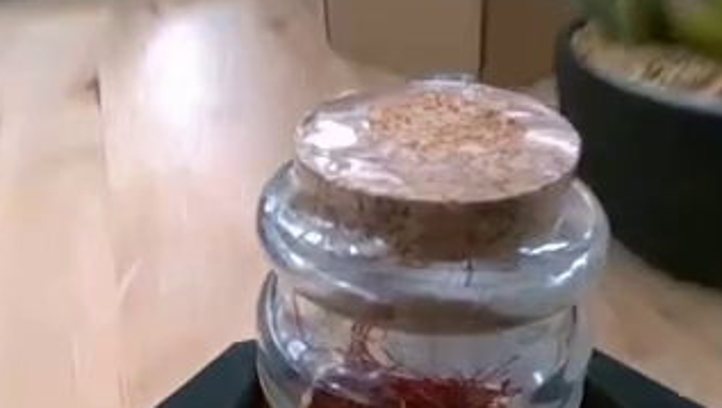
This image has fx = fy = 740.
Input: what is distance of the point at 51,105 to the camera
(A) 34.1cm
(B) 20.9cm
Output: (A) 34.1cm
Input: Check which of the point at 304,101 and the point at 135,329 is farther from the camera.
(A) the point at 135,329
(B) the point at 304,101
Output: (B) the point at 304,101
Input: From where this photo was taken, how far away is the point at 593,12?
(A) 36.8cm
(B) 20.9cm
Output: (B) 20.9cm
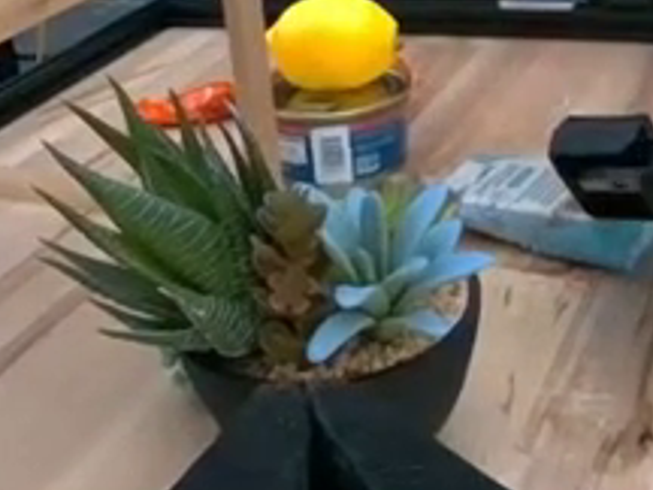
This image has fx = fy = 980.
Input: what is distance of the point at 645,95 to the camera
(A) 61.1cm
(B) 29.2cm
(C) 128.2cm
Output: (A) 61.1cm
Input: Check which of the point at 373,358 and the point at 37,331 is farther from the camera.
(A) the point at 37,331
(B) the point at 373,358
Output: (A) the point at 37,331
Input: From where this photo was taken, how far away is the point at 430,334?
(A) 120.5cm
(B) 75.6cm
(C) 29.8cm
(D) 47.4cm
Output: (C) 29.8cm
